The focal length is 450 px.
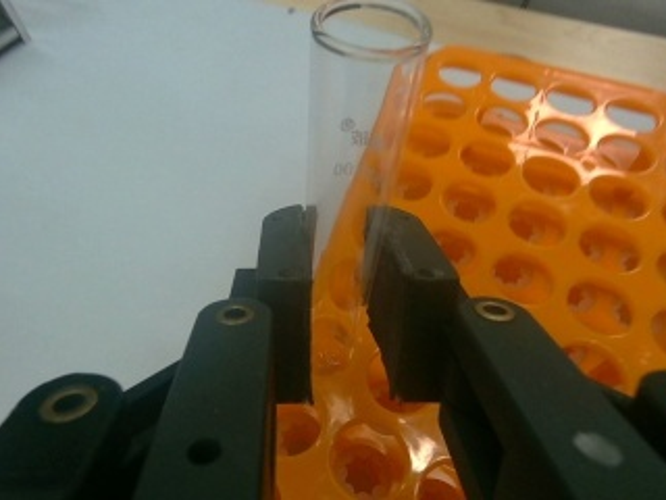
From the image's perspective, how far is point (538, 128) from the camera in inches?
7.08

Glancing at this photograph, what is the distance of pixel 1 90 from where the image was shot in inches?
10.53

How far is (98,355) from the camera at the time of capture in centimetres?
17.5

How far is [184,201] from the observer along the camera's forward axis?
0.720ft

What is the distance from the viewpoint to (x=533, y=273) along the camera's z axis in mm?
142

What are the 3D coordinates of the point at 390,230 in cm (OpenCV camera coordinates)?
(1.1, -0.4, 9.2)

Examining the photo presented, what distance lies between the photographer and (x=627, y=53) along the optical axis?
0.319 m

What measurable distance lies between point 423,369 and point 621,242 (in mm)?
104

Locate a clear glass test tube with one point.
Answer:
[363, 134]

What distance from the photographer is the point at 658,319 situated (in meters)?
0.135

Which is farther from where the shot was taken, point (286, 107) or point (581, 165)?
point (286, 107)

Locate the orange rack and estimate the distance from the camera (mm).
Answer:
(571, 209), 155 mm

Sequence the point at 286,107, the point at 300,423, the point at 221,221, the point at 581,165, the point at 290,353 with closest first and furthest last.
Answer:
the point at 290,353, the point at 300,423, the point at 581,165, the point at 221,221, the point at 286,107

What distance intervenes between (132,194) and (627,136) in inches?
8.53

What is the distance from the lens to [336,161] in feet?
0.237

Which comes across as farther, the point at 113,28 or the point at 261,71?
the point at 113,28

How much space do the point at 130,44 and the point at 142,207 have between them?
147 mm

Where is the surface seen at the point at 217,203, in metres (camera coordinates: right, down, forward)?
(-0.057, -0.023, 0.219)

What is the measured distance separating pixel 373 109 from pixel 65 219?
0.656ft
